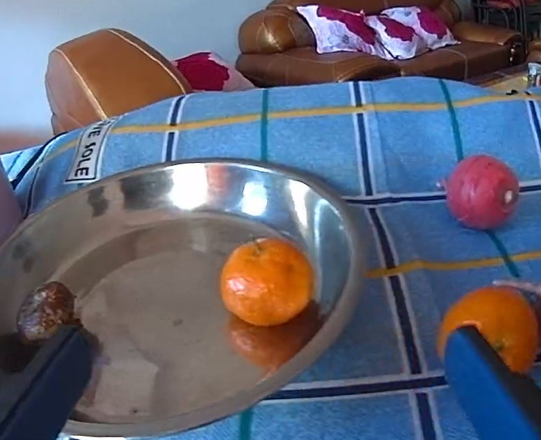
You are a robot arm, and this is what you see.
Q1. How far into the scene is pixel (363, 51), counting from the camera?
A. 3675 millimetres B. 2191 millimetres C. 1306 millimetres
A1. B.

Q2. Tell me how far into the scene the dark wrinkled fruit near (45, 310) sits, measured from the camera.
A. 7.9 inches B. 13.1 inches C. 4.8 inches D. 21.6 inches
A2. A.

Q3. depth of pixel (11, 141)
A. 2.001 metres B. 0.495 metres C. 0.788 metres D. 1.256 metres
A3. A.

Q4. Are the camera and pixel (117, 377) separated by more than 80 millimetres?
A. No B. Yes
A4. B.

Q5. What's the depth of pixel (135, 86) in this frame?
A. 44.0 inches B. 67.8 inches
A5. A.

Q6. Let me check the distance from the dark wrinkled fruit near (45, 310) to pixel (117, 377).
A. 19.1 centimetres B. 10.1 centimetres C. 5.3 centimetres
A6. C.

